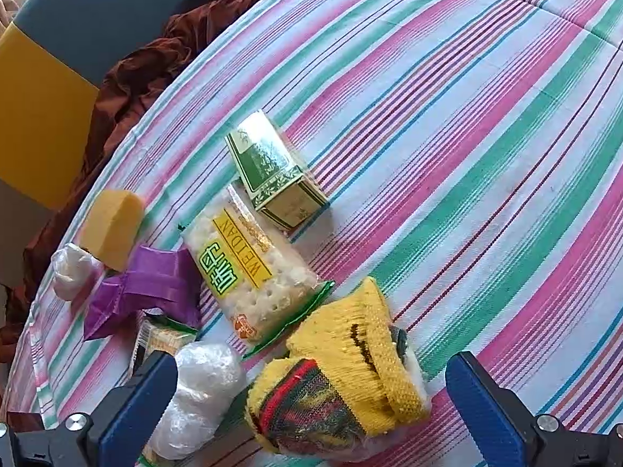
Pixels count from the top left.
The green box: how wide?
About 0.034 metres across.
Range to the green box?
Looks like 0.159 metres.
